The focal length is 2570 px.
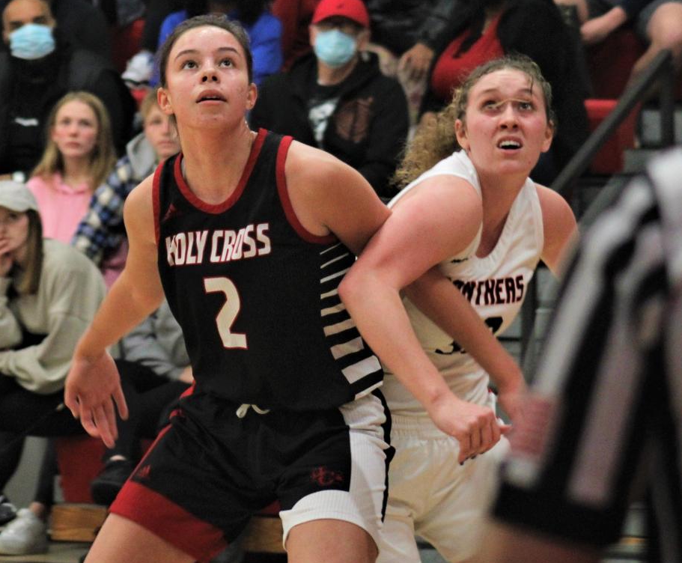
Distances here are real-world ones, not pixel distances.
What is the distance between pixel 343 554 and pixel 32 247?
595cm

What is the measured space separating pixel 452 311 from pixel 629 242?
3.68 m

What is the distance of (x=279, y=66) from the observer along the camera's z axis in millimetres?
13360

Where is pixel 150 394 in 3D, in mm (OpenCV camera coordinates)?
(-803, 474, 10806)

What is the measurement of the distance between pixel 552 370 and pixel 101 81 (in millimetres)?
11347

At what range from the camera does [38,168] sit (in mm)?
12635

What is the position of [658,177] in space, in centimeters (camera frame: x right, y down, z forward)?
(28, -9, 229)

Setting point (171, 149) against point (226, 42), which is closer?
point (226, 42)

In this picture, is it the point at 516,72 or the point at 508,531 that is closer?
the point at 508,531

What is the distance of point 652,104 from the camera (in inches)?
435

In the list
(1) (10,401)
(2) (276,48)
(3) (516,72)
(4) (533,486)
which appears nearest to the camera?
(4) (533,486)

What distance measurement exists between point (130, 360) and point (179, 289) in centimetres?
521

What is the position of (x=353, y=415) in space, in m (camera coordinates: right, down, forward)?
(0.03, 0.31, 5.83)

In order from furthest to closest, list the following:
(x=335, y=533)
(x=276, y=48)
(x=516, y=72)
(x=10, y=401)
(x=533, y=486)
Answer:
(x=276, y=48) → (x=10, y=401) → (x=516, y=72) → (x=335, y=533) → (x=533, y=486)

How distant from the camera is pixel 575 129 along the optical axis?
11.0 m

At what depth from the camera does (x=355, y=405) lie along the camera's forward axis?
5.86 metres

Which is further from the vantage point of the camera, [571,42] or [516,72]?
[571,42]

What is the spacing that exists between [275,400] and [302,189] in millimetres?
481

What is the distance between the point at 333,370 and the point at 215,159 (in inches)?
22.9

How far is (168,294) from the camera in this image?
6200 mm

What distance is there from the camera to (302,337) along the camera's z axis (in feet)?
19.0

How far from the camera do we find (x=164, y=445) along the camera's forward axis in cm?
600

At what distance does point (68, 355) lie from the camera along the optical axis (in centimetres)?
1095
